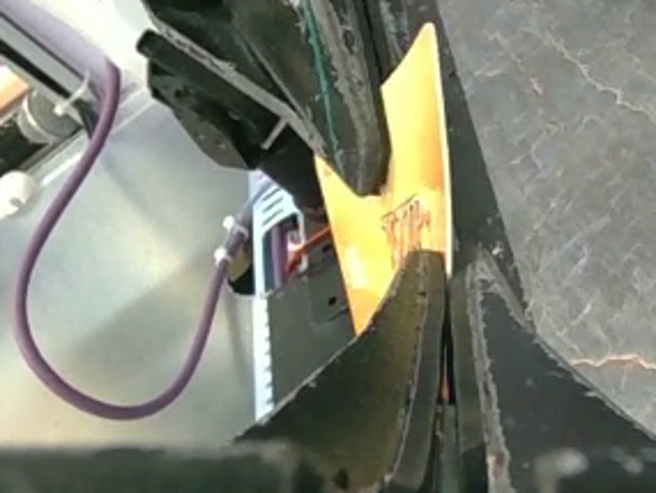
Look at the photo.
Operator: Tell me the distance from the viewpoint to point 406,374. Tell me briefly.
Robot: About 9.6 cm.
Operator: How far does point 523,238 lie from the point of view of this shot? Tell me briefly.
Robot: Roughly 48.0 cm.
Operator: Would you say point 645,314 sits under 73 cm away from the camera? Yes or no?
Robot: Yes
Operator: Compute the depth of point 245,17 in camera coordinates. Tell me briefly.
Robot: 21.2 cm from the camera.
